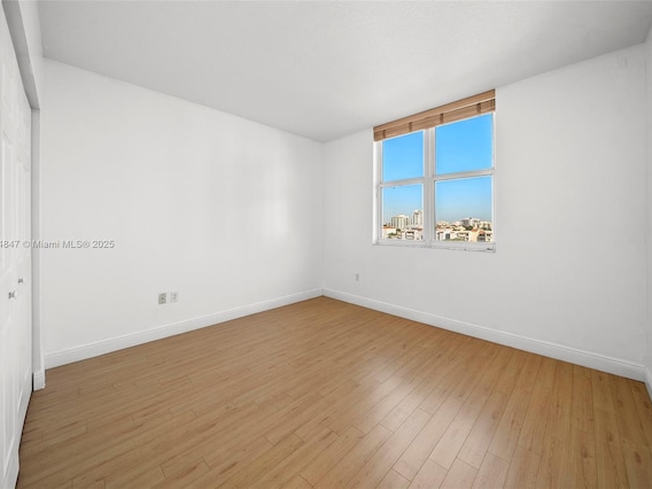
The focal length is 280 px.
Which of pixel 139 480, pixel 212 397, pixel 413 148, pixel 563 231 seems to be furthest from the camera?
pixel 413 148

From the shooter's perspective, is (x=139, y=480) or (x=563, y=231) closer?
(x=139, y=480)

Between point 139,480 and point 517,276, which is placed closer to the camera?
point 139,480

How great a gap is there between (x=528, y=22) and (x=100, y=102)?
375cm

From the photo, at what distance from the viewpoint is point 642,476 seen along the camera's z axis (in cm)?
137

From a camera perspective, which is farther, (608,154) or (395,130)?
(395,130)

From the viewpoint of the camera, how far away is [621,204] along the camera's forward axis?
225 centimetres

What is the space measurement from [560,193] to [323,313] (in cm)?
307

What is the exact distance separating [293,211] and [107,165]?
242 cm

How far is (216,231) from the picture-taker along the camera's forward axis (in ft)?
11.9

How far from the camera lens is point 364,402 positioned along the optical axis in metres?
2.00

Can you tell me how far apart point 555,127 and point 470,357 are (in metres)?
2.33

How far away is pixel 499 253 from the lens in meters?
2.93

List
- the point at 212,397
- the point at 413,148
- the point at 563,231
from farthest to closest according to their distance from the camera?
the point at 413,148
the point at 563,231
the point at 212,397

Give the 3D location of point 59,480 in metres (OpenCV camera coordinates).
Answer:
(-1.33, 1.18, 1.43)

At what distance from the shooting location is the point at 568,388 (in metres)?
2.10

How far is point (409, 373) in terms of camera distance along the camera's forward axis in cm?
238

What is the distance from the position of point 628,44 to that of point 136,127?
4.53 m

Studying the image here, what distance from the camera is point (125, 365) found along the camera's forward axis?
2.57 m

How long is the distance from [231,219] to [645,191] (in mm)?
4175

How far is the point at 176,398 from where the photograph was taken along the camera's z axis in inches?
81.8

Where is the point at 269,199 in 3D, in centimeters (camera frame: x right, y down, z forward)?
(-85, -69, 422)

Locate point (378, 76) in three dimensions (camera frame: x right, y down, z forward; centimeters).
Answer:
(53, -167, 273)
